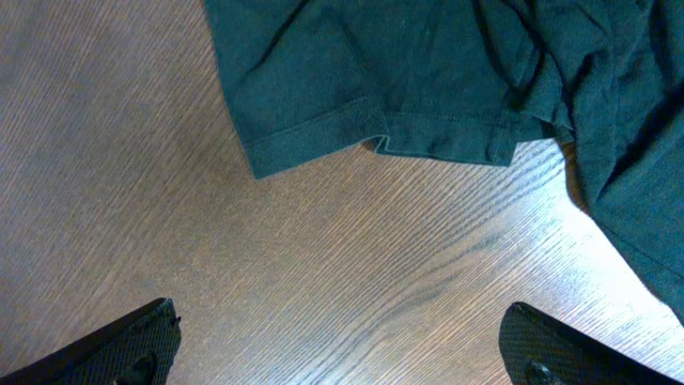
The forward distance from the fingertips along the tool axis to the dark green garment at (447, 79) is 13 centimetres.
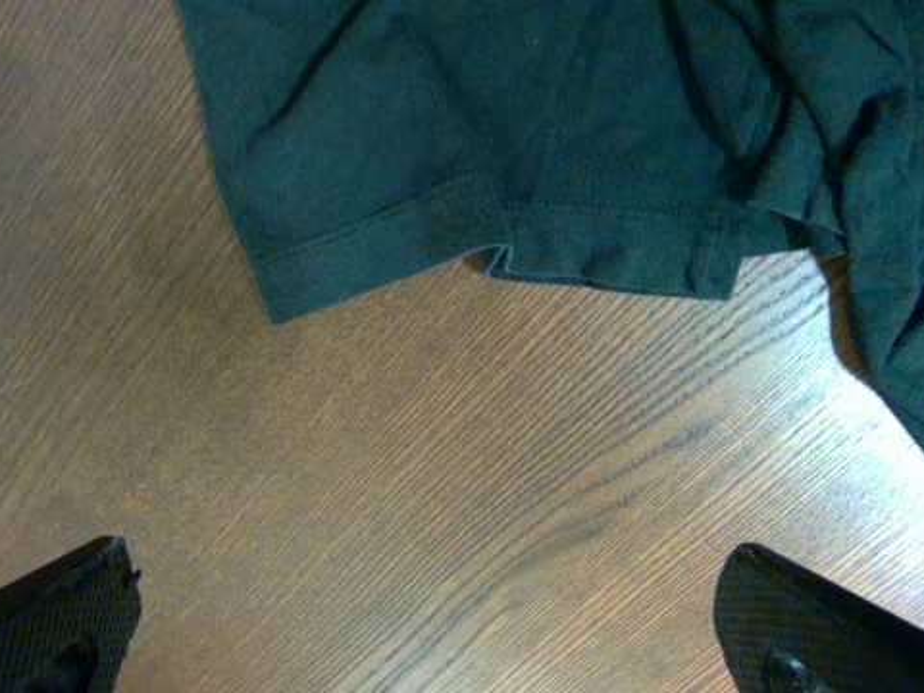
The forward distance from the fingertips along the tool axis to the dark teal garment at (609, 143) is 13 centimetres.
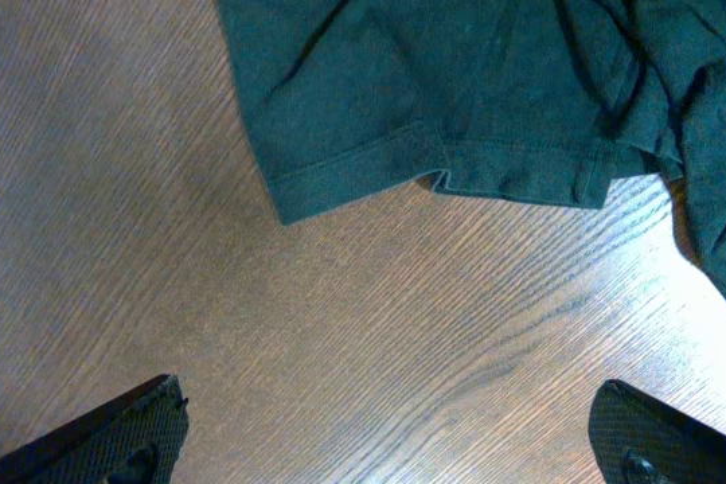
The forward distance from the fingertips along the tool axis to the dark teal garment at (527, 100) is 13 centimetres.
